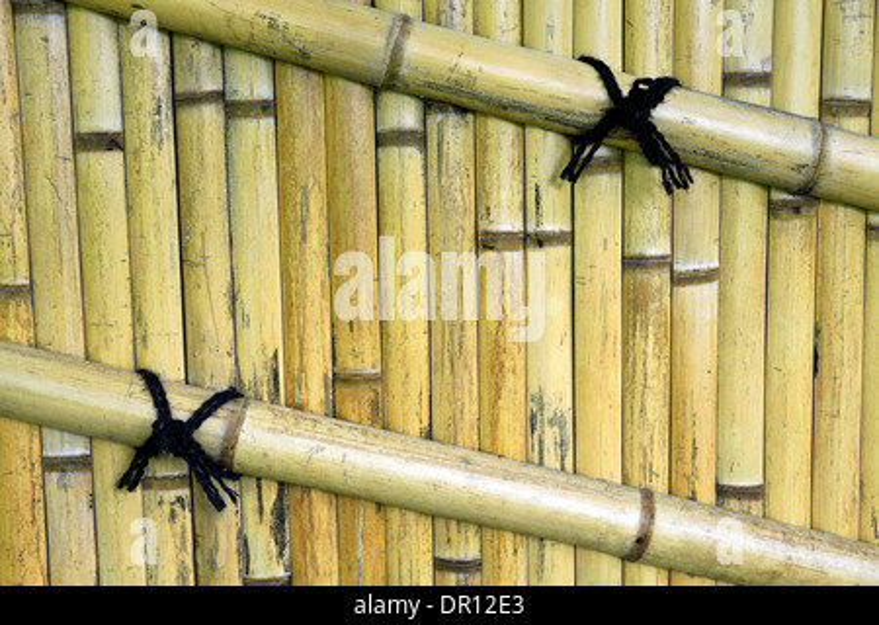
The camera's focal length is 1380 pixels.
Question: The black rope knot at (182, 442) is how far from the camera, in cm? Just the number.
Answer: 99.3

Question: open gripper how much for the vertical bamboo pole at (155, 282), in cm? Just the number.
Answer: 3.4

Question: the depth at the vertical bamboo pole at (155, 282), in cm? Just the number.
Answer: 101.0

Question: So how far is the vertical bamboo pole at (155, 282) from the black rope knot at (182, 442), in cm? Just the number.
Answer: 11.9

